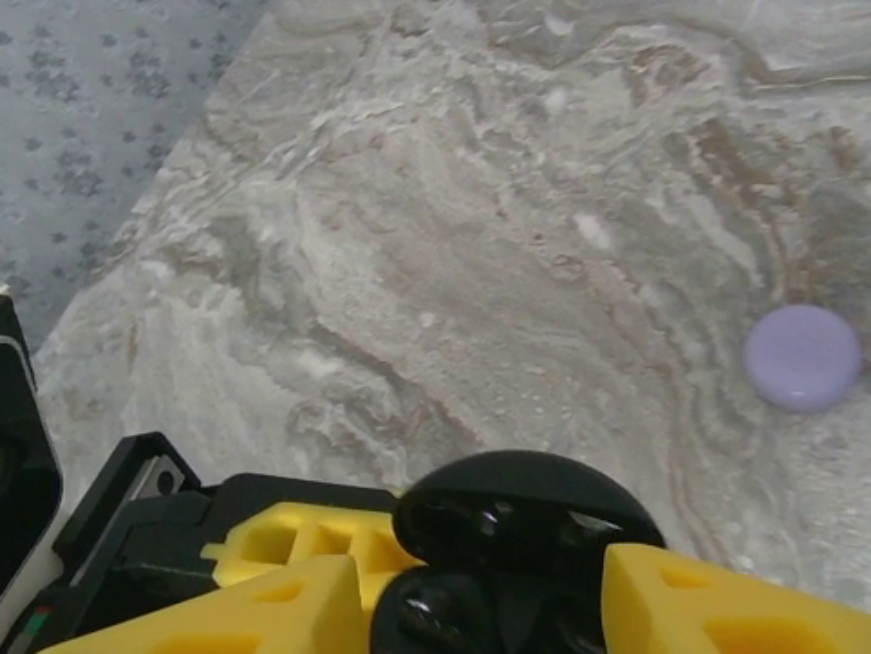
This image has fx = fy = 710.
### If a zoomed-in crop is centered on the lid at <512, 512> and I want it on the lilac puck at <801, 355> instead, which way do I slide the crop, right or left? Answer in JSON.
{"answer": "right"}

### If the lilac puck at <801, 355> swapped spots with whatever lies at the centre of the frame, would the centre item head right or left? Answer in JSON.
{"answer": "right"}

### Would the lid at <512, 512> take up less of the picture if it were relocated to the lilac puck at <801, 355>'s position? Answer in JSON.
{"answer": "yes"}

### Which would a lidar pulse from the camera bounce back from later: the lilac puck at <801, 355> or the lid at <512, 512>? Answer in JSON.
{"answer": "the lilac puck"}

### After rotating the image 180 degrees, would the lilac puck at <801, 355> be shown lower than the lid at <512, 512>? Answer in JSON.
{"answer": "yes"}

